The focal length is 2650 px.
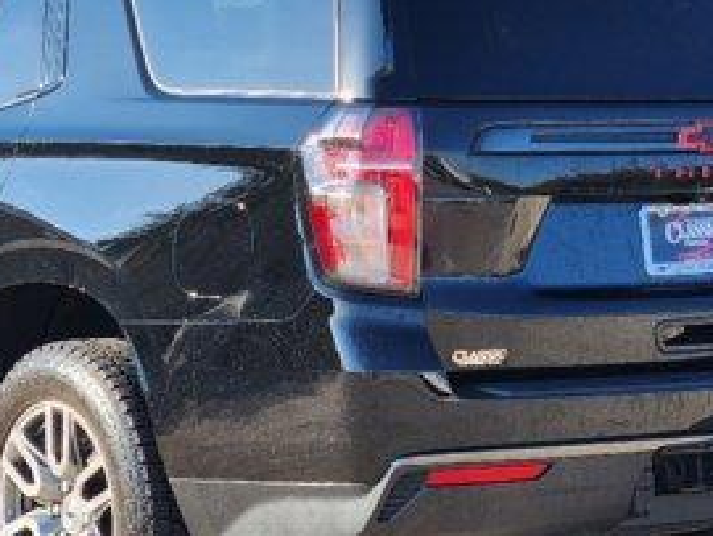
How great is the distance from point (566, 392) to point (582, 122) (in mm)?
618

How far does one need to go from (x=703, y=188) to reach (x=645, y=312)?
0.36 metres

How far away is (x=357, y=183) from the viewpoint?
5770mm

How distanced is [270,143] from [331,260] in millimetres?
322

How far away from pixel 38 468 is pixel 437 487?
121cm

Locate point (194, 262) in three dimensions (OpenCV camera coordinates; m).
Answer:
(-0.37, -0.01, 6.03)

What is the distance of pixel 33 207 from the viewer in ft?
21.3

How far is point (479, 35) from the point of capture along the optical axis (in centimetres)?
603

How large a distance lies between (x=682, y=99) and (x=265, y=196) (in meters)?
1.05

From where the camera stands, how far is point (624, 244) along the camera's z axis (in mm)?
6026

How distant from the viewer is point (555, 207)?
19.5 feet

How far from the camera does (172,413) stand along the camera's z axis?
6.06 metres

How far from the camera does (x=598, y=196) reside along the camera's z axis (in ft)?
19.7

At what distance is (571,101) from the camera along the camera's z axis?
6.05 metres

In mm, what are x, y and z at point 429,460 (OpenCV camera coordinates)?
(157, 416, 5727)

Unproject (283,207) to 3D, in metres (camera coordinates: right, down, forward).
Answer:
(-0.16, -0.13, 5.86)

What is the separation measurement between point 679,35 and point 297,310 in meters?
1.24

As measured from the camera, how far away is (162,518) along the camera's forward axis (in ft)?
20.1
